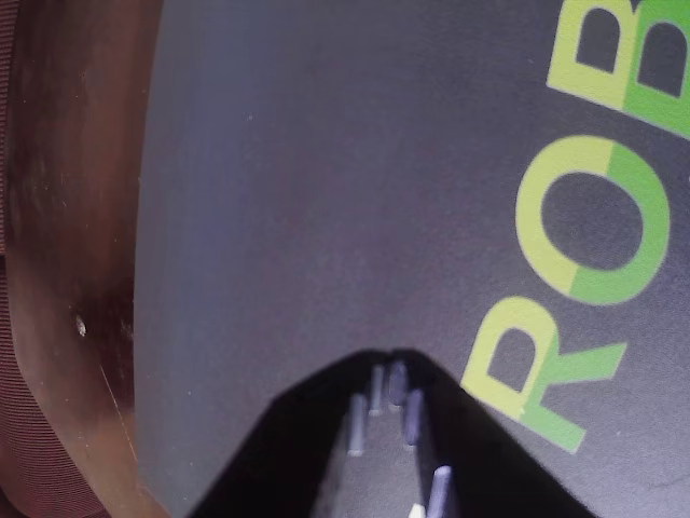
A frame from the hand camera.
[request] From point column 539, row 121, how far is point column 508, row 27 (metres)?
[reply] 0.025 metres
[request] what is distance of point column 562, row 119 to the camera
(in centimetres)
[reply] 9.4 centimetres
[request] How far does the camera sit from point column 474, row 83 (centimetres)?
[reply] 10.3 centimetres
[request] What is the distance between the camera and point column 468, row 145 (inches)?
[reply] 4.3 inches
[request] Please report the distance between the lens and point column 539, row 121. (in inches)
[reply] 3.8 inches
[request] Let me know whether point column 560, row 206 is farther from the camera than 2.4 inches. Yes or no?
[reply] yes
